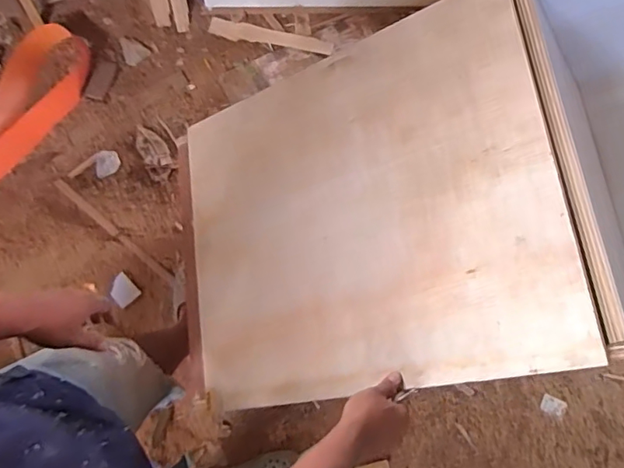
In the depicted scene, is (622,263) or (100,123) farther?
(100,123)

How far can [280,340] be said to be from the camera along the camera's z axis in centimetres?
88.8

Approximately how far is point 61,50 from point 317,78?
1.29m

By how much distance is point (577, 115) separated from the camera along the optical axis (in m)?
1.06

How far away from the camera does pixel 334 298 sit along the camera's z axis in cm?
82.5

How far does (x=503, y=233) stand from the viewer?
0.67m

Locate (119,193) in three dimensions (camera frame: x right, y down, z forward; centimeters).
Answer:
(-59.0, -12.8, 164.0)

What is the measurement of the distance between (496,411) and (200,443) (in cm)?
82.9

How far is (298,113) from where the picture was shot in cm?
94.5

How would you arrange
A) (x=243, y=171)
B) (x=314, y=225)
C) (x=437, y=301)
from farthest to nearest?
1. (x=243, y=171)
2. (x=314, y=225)
3. (x=437, y=301)

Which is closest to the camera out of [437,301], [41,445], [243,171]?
[41,445]

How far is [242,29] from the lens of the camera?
1.70 metres

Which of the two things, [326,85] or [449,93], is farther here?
[326,85]

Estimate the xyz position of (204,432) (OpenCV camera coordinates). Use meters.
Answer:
(-0.289, 0.550, 1.452)

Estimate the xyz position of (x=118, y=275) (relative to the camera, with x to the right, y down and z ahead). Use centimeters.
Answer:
(-56.3, 12.1, 156.8)

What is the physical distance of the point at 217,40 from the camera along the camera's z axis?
5.569ft

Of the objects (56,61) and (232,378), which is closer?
(232,378)

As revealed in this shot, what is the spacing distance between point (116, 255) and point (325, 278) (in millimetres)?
940

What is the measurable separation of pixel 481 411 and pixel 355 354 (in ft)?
2.49

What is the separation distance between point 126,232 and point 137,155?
253 mm

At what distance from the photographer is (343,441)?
0.59 m

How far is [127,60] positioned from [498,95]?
4.788 ft

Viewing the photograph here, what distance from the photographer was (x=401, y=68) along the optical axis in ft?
2.61
